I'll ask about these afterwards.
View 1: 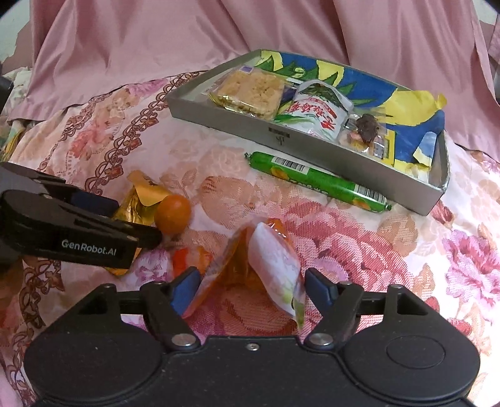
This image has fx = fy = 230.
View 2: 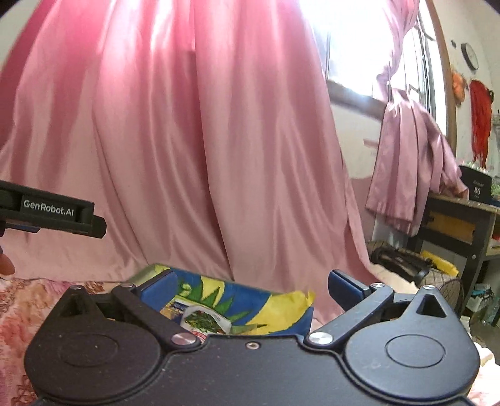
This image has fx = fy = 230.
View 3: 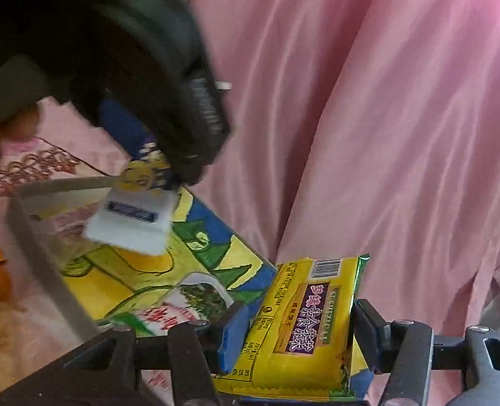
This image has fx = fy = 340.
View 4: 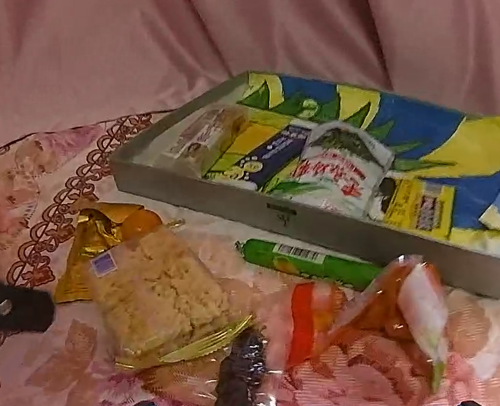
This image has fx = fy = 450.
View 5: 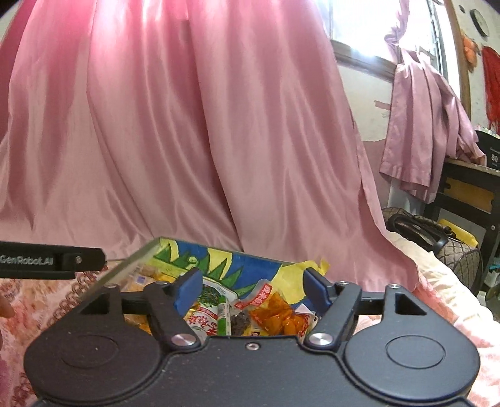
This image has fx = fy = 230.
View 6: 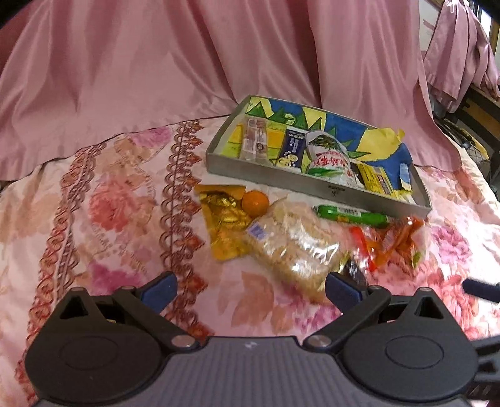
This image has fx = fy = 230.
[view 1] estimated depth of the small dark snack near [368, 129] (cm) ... 22.3
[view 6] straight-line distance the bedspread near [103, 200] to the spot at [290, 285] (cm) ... 25.3
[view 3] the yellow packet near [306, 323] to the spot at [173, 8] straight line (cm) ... 11.6
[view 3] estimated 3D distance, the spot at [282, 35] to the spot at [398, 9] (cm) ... 16.7
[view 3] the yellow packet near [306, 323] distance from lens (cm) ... 12.4
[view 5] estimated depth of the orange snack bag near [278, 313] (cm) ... 29.4
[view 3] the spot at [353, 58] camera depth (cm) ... 40.9
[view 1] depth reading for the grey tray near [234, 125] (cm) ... 24.5
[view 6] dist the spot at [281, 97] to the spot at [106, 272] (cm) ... 51.4
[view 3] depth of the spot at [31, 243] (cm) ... 23.9
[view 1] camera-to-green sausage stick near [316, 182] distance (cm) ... 20.1
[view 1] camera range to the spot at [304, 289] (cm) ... 11.6
